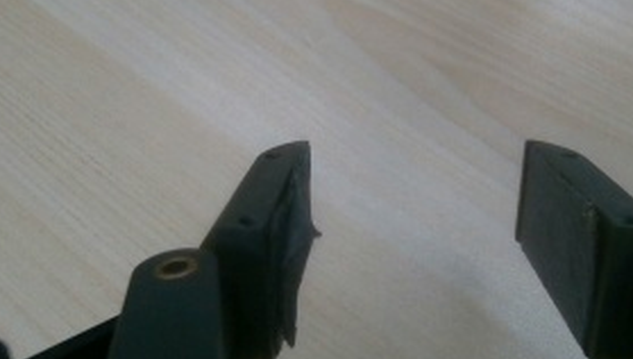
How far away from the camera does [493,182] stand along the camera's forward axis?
15.0 centimetres

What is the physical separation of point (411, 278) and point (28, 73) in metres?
0.15

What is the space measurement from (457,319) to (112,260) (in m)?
0.10

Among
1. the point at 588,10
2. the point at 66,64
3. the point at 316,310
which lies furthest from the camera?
the point at 66,64

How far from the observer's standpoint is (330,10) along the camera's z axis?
182 mm

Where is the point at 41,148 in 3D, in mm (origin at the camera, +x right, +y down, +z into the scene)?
(-92, -11, 176)

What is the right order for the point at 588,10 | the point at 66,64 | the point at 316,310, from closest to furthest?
the point at 316,310 < the point at 588,10 < the point at 66,64

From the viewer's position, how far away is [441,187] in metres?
0.15

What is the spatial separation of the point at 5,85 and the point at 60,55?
2.1 cm

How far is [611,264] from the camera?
69 millimetres

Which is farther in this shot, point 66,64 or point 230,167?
point 66,64

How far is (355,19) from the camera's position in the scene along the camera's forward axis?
17.9 cm

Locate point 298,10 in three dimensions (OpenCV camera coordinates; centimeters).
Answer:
(-0.7, -6.4, 18.4)

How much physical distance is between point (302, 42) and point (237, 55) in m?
0.02

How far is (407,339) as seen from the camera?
13.8cm

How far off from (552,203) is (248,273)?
5.4 centimetres

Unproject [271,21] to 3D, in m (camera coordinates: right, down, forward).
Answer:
(-0.017, -0.059, 0.183)

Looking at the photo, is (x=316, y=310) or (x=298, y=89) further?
(x=298, y=89)

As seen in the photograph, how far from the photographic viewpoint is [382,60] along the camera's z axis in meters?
0.17

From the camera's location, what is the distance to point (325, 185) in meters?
0.16

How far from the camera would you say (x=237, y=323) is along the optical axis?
75 millimetres

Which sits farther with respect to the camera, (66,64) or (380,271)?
(66,64)

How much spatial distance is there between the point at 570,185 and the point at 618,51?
11.3 cm
